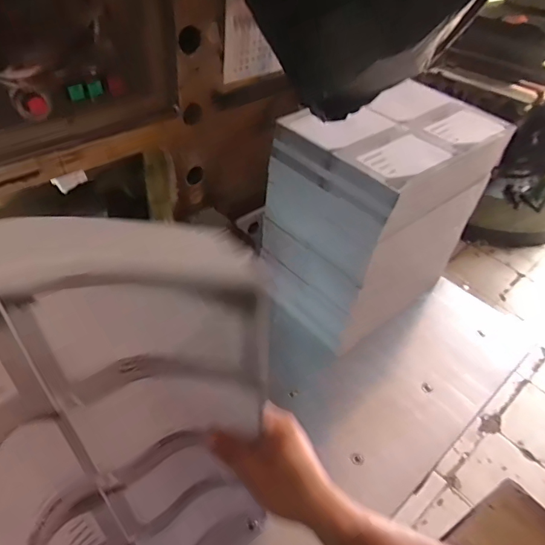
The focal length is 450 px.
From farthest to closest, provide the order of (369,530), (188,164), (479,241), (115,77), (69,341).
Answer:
1. (479,241)
2. (188,164)
3. (115,77)
4. (369,530)
5. (69,341)

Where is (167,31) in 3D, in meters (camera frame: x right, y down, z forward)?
(-0.107, -0.244, 0.458)

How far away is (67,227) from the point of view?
0.907 ft

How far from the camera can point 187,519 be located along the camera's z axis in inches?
21.28

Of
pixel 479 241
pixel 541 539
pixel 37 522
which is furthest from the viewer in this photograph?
pixel 479 241

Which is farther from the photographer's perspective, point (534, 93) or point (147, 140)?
point (534, 93)

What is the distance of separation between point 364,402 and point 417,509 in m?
0.944

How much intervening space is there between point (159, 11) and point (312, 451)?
441 millimetres

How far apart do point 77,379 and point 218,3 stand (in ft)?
1.492

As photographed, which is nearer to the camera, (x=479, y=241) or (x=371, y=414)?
(x=371, y=414)

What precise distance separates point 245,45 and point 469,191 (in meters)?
0.456

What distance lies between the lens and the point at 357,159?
571mm

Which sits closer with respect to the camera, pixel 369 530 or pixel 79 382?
pixel 79 382

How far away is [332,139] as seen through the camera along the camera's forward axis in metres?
0.620

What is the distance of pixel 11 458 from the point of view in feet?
1.080

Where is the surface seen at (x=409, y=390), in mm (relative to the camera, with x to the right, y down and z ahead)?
(225, 193, 745)

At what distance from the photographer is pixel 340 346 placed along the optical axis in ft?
2.495

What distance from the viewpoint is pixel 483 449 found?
62.36 inches

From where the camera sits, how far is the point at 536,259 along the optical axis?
92.30 inches

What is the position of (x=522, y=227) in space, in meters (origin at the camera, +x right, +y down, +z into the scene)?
(1.272, -0.229, 2.307)

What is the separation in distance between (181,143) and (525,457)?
164.0 centimetres

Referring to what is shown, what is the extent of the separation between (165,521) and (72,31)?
47.0cm

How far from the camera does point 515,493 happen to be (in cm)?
88.5
